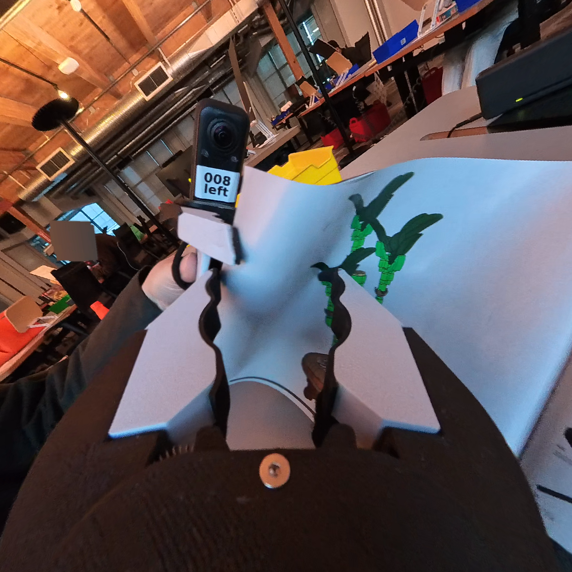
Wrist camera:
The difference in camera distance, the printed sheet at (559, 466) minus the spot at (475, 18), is -146.6 cm.
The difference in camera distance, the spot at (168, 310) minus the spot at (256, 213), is -2.6 cm.
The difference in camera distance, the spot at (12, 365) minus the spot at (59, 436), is 165.8 cm.
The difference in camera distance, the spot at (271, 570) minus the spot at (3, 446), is -21.4 cm.
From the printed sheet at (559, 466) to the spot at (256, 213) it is 16.9 cm.
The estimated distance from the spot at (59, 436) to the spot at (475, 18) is 249.2 cm.
